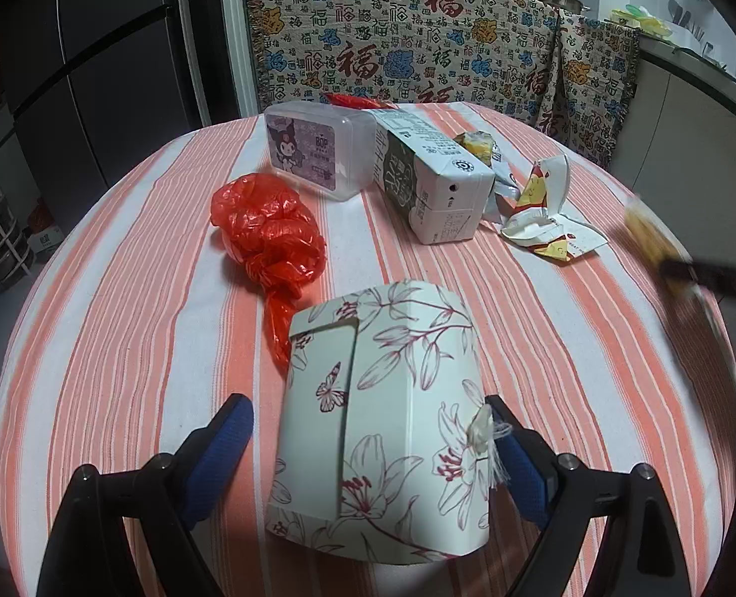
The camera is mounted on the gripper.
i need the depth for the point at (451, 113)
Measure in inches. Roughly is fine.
13 inches

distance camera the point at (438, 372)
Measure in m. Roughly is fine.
0.07 meters

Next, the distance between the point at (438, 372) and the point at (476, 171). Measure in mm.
111 millimeters

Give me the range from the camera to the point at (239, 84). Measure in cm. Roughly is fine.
61 centimeters

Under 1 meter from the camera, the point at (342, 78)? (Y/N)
Y

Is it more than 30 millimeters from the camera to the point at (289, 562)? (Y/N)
Y

